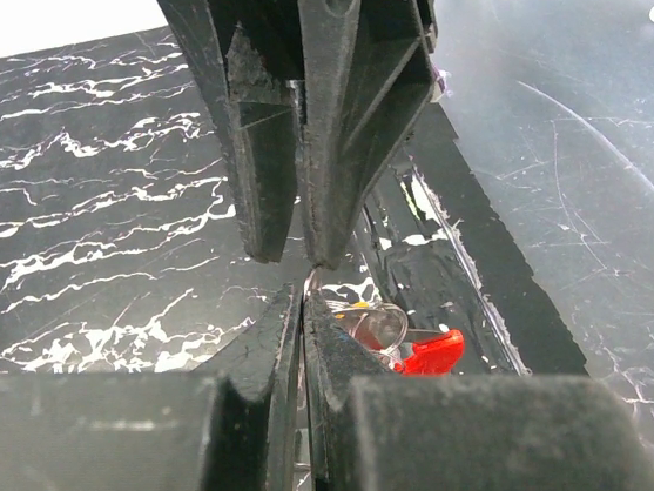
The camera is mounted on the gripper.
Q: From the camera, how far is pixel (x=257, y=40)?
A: 0.152m
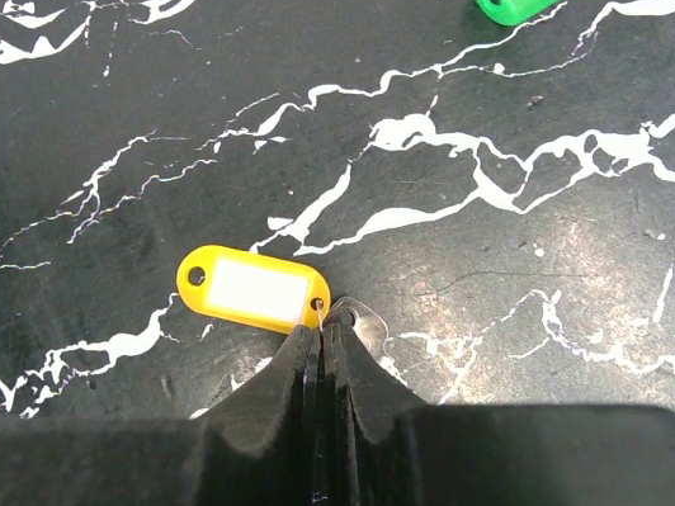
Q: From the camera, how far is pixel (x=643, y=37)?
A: 0.165m
